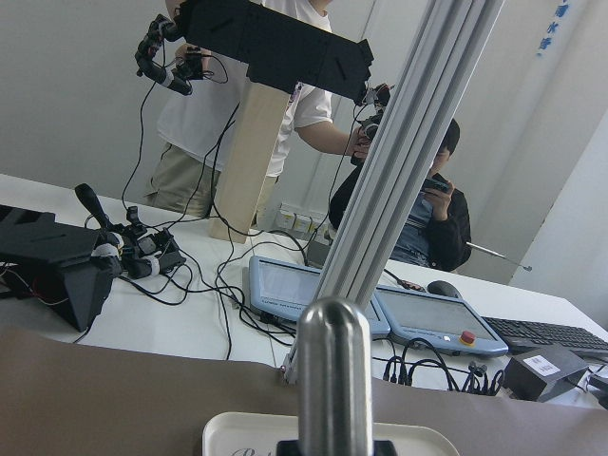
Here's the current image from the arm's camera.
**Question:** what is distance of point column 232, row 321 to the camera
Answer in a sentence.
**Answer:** The estimated depth of point column 232, row 321 from the camera is 823 mm.

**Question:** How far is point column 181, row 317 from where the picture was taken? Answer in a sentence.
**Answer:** In this image, the depth of point column 181, row 317 is roughly 786 mm.

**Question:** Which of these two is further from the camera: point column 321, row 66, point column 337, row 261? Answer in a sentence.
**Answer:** As for point column 321, row 66 and point column 337, row 261, the farther away is point column 321, row 66.

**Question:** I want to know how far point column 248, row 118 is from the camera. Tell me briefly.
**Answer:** The depth of point column 248, row 118 is 1014 mm.

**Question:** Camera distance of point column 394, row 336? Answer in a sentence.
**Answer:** The picture puts point column 394, row 336 at a depth of 928 mm.

